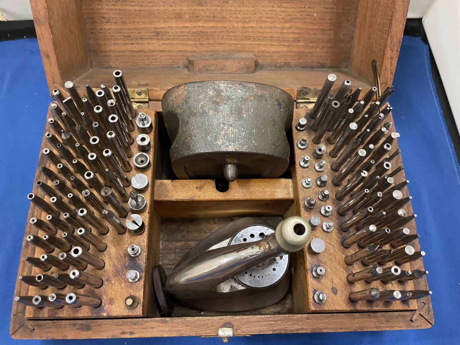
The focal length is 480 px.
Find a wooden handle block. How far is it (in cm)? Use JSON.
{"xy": [222, 64], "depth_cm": 32.4}
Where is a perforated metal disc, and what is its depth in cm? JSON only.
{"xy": [266, 267], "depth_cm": 27.6}
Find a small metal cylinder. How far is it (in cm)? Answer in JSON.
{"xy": [121, 134], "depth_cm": 26.2}
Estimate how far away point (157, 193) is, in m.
0.282
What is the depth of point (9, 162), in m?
0.370
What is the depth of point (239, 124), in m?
0.255
